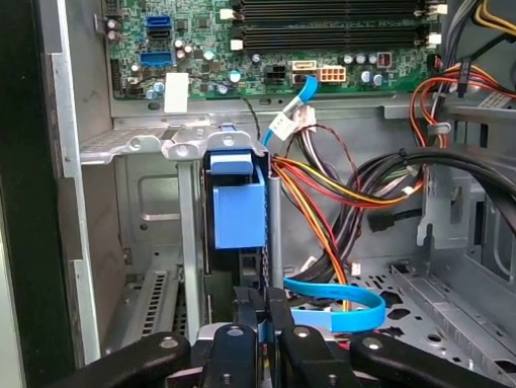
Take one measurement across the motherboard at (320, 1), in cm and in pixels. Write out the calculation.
True span ≈ 23.8 cm
Endpoints: (103, 1), (442, 1)
Span in pixels = 442 − 103 = 339 px
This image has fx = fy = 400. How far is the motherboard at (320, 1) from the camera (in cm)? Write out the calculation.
Depth = focal length × true span ÷ span in pixels = 400 × 23.8 ÷ 339 = 28.1 cm
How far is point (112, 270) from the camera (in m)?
0.271
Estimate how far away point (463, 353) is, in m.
0.230
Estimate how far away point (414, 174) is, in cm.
28.6
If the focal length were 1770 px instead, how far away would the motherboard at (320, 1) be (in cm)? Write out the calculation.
Depth = focal length × true span ÷ span in pixels = 1770 × 23.8 ÷ 339 = 124.3 cm
